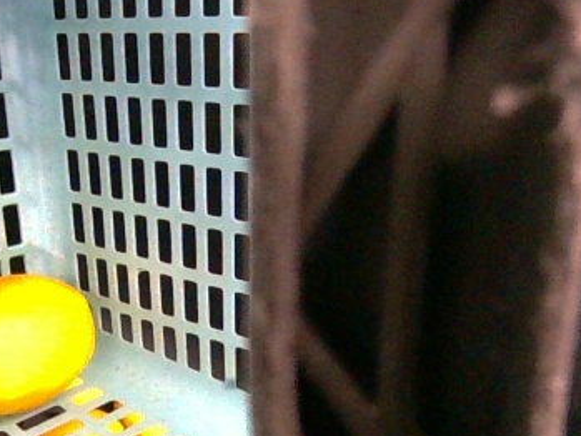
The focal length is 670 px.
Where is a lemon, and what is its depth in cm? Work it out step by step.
Pixel: (12, 340)
Edges: (5, 277), (5, 413)
Span in pixels = 413 − 277 = 136 px
Real span ≈ 6.6 cm
Depth = focal length × real span ÷ span in pixels = 670 × 6.6 ÷ 136 = 32.5 cm
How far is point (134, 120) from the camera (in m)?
0.289
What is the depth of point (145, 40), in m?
0.271
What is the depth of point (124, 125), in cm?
29.3
